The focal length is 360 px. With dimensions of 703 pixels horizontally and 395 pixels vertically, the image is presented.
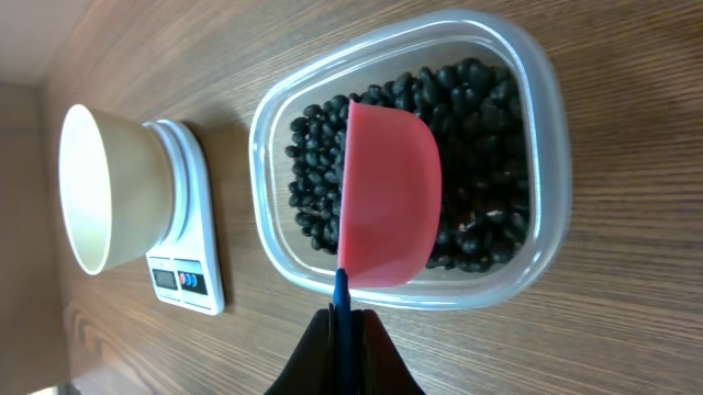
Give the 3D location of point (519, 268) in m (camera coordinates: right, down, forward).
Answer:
(0.060, 0.025, 0.125)

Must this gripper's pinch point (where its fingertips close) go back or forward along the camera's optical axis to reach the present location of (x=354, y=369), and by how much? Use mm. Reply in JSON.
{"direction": "back", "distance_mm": 20}

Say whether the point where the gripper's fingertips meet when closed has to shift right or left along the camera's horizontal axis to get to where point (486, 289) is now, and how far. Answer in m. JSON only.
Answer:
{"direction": "right", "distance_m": 0.052}

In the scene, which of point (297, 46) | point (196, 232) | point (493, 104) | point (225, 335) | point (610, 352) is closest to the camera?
point (493, 104)

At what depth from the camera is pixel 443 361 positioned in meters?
0.226

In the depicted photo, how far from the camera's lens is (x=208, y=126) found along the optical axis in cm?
38.4

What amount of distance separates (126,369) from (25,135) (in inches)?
27.34

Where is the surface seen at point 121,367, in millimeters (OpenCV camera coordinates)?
(-418, 314, 650)

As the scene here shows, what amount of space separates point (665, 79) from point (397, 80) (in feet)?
0.371

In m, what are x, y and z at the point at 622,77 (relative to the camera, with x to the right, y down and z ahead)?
(0.123, -0.053, 0.158)

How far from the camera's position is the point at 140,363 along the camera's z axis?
1.914 feet

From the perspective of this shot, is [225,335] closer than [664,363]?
No

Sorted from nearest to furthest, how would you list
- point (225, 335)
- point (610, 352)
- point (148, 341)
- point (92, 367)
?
point (610, 352)
point (225, 335)
point (148, 341)
point (92, 367)

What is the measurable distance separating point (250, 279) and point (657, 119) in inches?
12.94

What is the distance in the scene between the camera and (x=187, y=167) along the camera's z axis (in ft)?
1.213

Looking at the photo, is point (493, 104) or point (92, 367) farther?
point (92, 367)

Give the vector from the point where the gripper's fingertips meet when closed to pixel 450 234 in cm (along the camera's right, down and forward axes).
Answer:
(4.5, -1.9, 6.0)

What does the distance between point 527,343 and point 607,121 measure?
0.121 m

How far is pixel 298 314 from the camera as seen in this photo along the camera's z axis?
313 mm

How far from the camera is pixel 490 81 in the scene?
147mm

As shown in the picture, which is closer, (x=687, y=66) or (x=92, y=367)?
(x=687, y=66)

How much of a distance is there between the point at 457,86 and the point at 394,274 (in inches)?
3.58

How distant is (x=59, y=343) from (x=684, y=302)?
49.62 inches

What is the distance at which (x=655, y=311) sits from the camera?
0.514ft

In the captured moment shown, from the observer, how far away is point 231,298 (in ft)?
1.252

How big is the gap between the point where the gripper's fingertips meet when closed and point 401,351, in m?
0.172

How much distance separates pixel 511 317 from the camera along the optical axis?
19.6 cm
